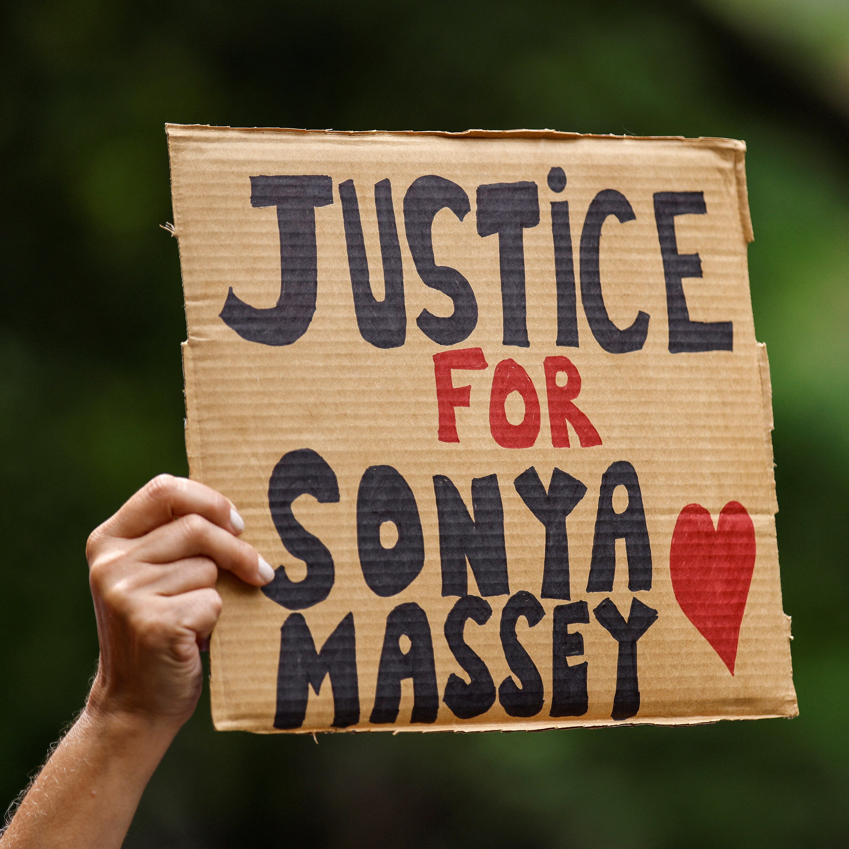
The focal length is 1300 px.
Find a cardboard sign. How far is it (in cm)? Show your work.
Location: (481, 427)
Edge pixels: (278, 130), (681, 720)
Span in pixels = √((681 - 278)² + (720 - 130)²) = 714 px
Actual span ≈ 33.0 cm
Depth = focal length · actual span / span in pixels = 1300 · 33.0 / 714 = 60.1 cm
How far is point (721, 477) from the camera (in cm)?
61.6
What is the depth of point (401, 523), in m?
0.591
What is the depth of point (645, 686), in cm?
59.7
